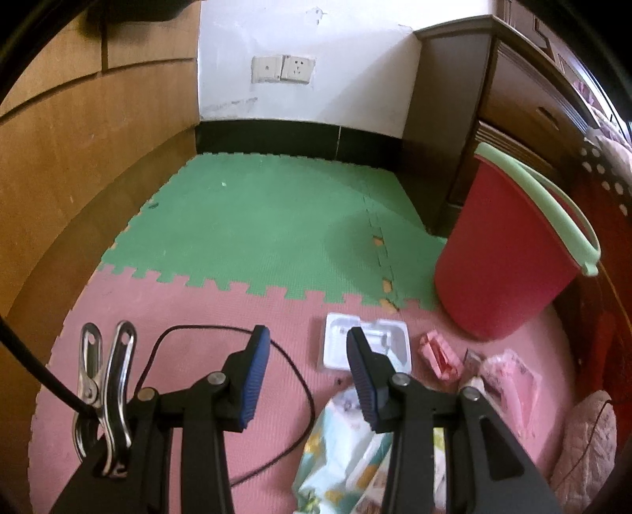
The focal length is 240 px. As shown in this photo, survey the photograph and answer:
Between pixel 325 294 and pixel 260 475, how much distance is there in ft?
0.853

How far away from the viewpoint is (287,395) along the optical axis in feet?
0.821

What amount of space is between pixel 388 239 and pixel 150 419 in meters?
0.478

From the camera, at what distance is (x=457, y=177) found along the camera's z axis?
1.274 feet

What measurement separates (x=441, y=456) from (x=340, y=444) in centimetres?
11.0

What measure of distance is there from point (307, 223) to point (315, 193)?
126 mm

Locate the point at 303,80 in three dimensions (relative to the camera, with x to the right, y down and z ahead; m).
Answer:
(-0.009, -0.550, 0.551)

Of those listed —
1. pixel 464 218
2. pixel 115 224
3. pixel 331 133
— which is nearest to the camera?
pixel 464 218

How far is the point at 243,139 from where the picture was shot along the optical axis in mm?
692

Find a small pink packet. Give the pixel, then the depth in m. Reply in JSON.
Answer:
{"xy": [439, 352], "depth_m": 0.262}

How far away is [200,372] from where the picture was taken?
255 mm

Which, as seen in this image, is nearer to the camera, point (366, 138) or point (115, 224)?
point (115, 224)

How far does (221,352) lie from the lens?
0.911 ft

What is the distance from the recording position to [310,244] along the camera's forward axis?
0.430 meters

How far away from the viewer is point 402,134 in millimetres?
637

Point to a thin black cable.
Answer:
[303, 382]

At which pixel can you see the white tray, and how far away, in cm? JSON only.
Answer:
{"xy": [337, 343], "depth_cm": 29.1}

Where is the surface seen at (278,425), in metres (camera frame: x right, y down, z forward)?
(-0.030, 0.171, 0.225)

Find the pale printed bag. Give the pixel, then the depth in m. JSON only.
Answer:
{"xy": [348, 447], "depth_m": 0.190}

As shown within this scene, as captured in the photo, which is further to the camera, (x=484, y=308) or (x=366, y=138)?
(x=366, y=138)

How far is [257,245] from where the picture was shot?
0.415 meters
